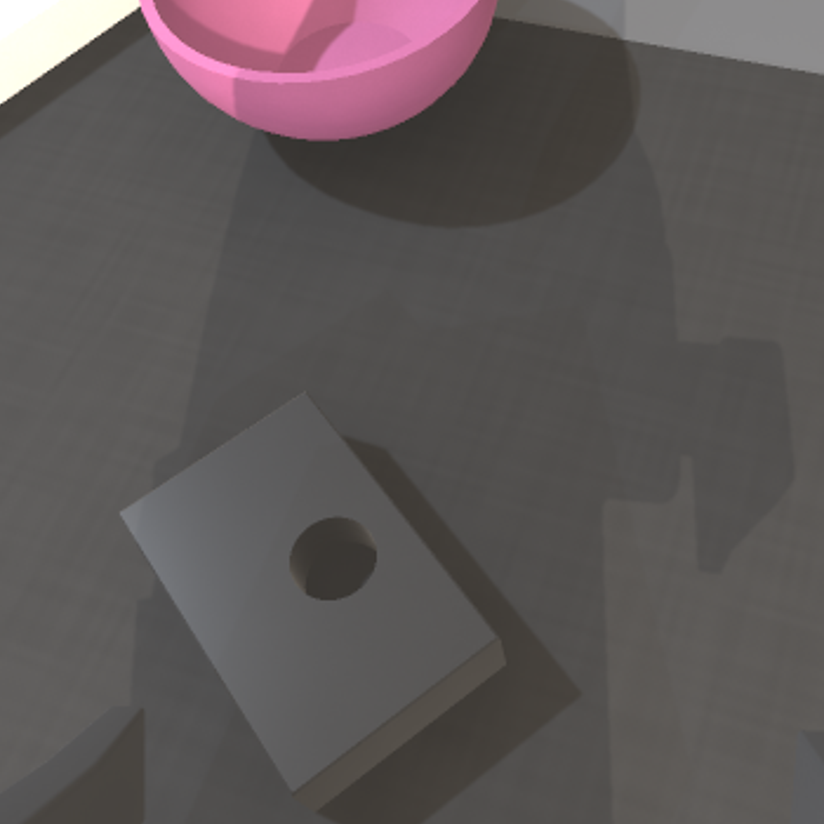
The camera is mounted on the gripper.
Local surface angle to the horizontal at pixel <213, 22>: 55 deg
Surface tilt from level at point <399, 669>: 0 deg
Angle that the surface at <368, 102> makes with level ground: 79 deg
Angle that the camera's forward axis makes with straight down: 31 deg
